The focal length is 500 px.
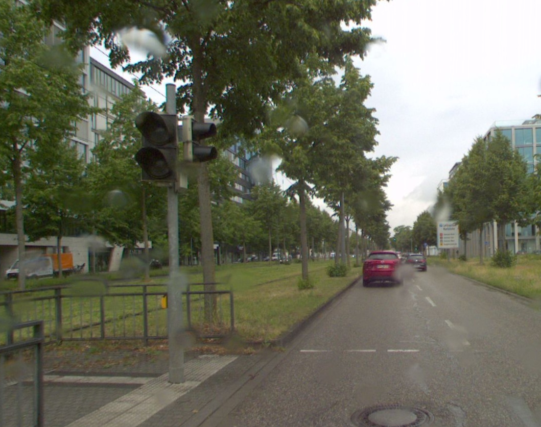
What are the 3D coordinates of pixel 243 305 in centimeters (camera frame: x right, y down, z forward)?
(-60, 243, 1353)

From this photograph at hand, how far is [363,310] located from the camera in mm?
12586

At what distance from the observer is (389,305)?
13.6m

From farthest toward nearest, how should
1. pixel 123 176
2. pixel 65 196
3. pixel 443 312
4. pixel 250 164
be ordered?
pixel 65 196 > pixel 123 176 > pixel 250 164 > pixel 443 312

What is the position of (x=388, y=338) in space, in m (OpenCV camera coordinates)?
(2.07, 2.16, 8.30)

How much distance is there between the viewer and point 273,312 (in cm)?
1096

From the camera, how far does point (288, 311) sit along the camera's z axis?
11.3 m

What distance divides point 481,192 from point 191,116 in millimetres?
35364

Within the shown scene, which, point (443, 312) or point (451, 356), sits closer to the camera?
point (451, 356)

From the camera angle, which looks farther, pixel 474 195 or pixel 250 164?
pixel 474 195

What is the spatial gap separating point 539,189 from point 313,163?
15.3 meters

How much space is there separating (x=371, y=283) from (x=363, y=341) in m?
16.1

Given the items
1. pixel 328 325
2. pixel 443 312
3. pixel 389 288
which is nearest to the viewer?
pixel 328 325

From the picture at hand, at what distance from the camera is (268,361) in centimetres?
700

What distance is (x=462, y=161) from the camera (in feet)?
149

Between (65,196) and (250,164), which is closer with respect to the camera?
(250,164)

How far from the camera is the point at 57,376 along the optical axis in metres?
6.52

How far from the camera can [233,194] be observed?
41.5 m

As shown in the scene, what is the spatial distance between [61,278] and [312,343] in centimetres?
3885

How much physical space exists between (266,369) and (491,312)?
7421 millimetres

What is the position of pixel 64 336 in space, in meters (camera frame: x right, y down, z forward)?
(-3.64, 2.27, 10.06)

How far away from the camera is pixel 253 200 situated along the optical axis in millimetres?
62293

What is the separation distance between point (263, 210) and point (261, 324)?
48786 mm
